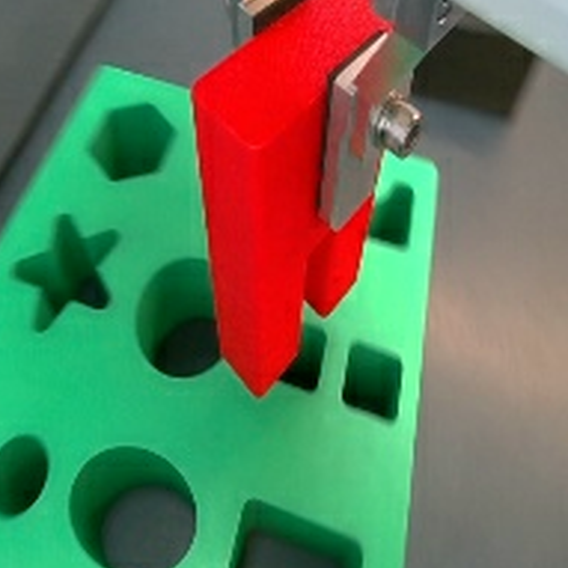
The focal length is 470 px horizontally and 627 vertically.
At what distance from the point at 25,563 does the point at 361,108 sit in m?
0.186

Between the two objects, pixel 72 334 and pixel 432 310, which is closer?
pixel 72 334

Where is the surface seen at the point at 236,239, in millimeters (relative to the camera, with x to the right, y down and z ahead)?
(-14, -10, 139)

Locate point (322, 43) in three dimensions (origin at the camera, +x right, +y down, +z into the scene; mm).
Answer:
(11, -51, 129)

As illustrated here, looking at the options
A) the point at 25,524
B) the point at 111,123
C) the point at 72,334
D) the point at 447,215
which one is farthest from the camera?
the point at 447,215

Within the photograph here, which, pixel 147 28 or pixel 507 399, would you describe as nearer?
pixel 507 399

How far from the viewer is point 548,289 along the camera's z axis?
314 millimetres

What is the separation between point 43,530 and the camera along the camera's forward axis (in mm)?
194

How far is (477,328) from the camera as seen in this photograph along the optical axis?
300 mm

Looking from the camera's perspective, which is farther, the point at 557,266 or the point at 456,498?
the point at 557,266

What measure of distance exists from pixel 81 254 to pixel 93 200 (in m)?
0.029

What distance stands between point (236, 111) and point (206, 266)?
0.143 meters

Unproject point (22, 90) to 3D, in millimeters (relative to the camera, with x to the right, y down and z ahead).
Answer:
(-209, -116, 361)

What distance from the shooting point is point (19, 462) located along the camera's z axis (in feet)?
0.717

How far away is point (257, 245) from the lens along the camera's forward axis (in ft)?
0.439

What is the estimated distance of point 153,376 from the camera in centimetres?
22.4

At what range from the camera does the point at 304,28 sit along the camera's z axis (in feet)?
0.436

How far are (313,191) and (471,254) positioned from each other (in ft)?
0.719

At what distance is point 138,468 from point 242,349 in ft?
0.317

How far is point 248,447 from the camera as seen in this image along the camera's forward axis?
21.3cm

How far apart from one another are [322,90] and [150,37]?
33.4 centimetres

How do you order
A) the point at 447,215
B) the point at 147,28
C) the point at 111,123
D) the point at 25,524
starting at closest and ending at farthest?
1. the point at 25,524
2. the point at 111,123
3. the point at 447,215
4. the point at 147,28

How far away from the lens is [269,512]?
0.705ft
